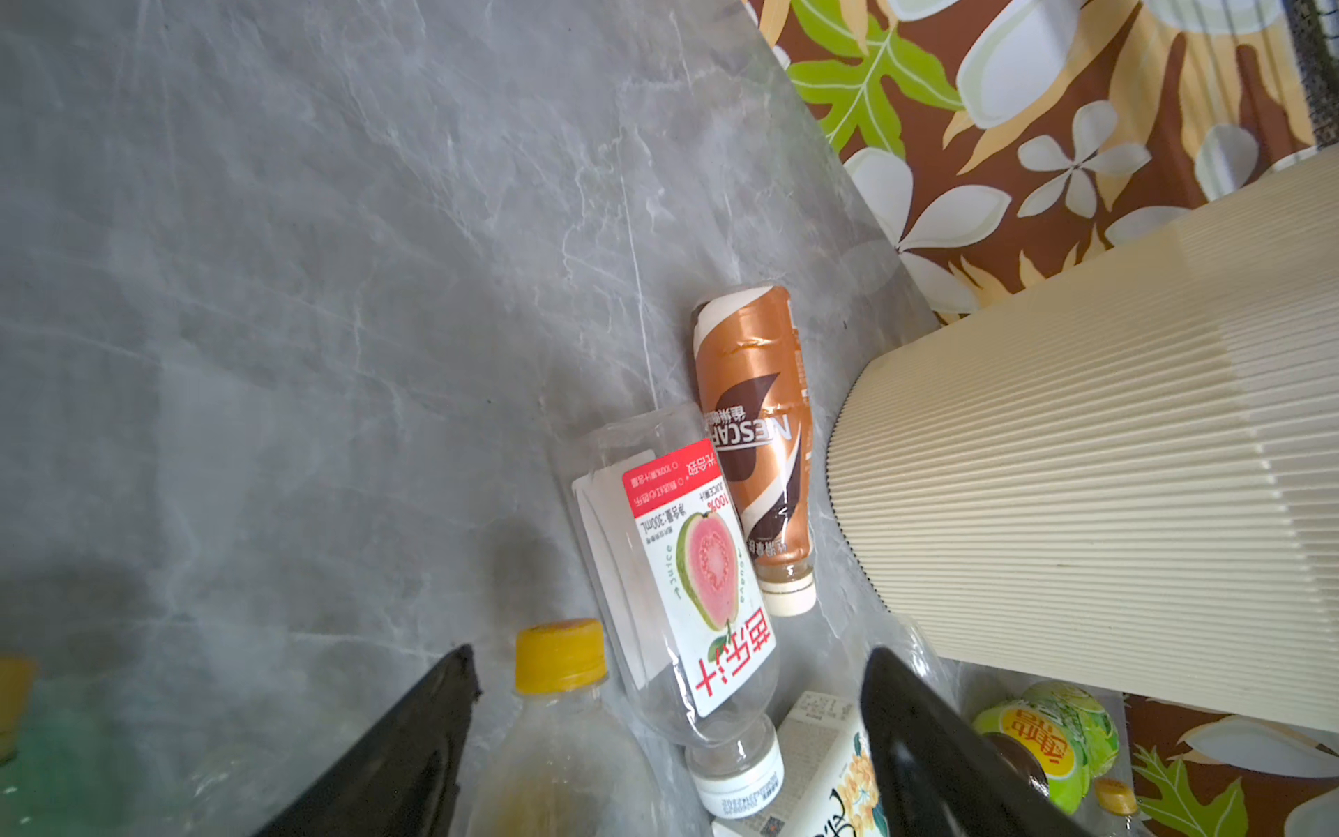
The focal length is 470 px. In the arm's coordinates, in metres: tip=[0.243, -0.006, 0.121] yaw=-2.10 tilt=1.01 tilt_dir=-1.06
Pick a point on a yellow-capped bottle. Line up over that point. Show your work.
Yellow-capped bottle: pixel (563, 656)
Going straight down, the gripper lands at: (517, 647)
Offset right in the image: about 0.012 m
Offset up in the image: about -0.002 m
Image right, in the arm's axes = (cos(yaw), sin(yaw)) = (cos(-2.10), sin(-2.10)) = (-0.505, -0.863)
Image up, in the arm's axes = (-sin(yaw), cos(yaw)) = (0.863, -0.505)
Move = offset right * image right + offset up * image up = 0.012 * (-0.505, -0.863) + (-0.002) * (0.863, -0.505) = (-0.008, -0.009) m
Goal = tip + move = (0.243, -0.006) + (-0.008, -0.009) = (0.235, -0.015) m
Length of the move = sqrt((-0.008)^2 + (-0.009)^2) = 0.012 m
Lined up to begin with (within 0.02 m)? 0.012 < 0.02, so yes
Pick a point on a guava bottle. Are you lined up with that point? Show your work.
Guava bottle: pixel (688, 572)
Going straight down, the gripper lands at: (517, 647)
Offset right in the image: about 0.062 m
Offset up in the image: about 0.023 m
Image right, in the arm's axes = (cos(yaw), sin(yaw)) = (cos(-2.10), sin(-2.10)) = (-0.505, -0.863)
Image up, in the arm's axes = (-sin(yaw), cos(yaw)) = (0.863, -0.505)
Move = offset right * image right + offset up * image up = 0.062 * (-0.505, -0.863) + 0.023 * (0.863, -0.505) = (-0.011, -0.065) m
Goal = tip + move = (0.243, -0.006) + (-0.011, -0.065) = (0.232, -0.071) m
Length of the move = sqrt((-0.011)^2 + (-0.065)^2) = 0.066 m
Lined up (within 0.02 m)? 0.066 >= 0.02, so no
